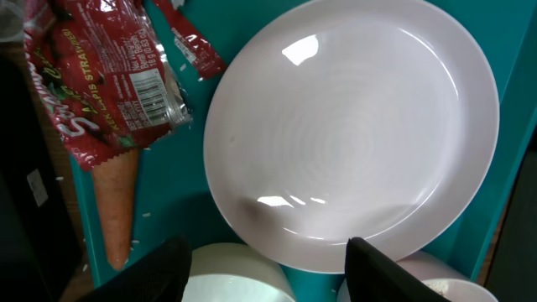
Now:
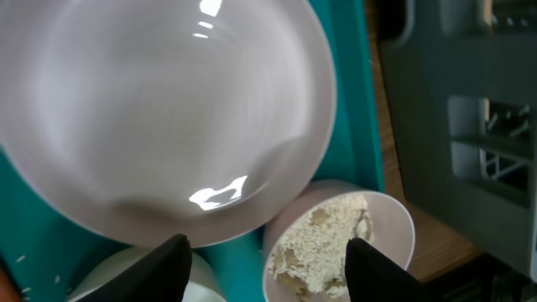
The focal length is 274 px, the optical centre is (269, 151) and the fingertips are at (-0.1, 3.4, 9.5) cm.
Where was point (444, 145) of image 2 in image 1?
out of view
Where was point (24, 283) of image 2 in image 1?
[137, 235]
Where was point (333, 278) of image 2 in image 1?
out of view
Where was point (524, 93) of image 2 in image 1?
out of view
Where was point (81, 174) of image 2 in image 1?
[235, 166]
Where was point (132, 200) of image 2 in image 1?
[255, 205]
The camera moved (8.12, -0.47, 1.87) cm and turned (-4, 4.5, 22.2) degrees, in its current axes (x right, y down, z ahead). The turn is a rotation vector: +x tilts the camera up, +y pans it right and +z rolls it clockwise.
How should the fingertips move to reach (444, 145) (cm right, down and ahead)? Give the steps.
In image 1: out of view, so can't triangulate
Estimated depth ≈ 18.4 cm
Right of the camera = (x - centre x) · depth / focal length = (444 - 269) · 18.4 / 274 = 11.8 cm
Down from the camera = (y - centre y) · depth / focal length = (145 - 151) · 18.4 / 274 = -0.4 cm
Offset = (right, down, depth) - fingertips = (11.8, -0.4, 18.4) - (-0.1, 3.4, 9.5) = (11.9, -3.8, 8.9) cm
Between the fingers? no
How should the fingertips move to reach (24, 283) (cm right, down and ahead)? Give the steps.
In image 1: (137, 235)
Lens distortion: small
Corrected for the turn = (137, 235) rotated by (4, -4.5, -22.2) degrees = (153, 265)
Disparity in x = 153 - 24 = 129 px
Pixels from centre = 153 - 269 = -116 px
Depth = (focal length · move right - pixels from centre · move ahead) / disparity = (274 · 8.12 - (-116) · 1.87) / 129 = (2224.88 - (-216.92)) / 129 = 2441.8 / 129 = 18.9 cm
Right of the camera ≈ -17.1 cm
Down from the camera ≈ 9.2 cm
Offset = (right, down, depth) - fingertips = (-17.1, 9.2, 18.9) - (-0.1, 3.4, 9.5) = (-17.0, 5.8, 9.4) cm
Between the fingers? no
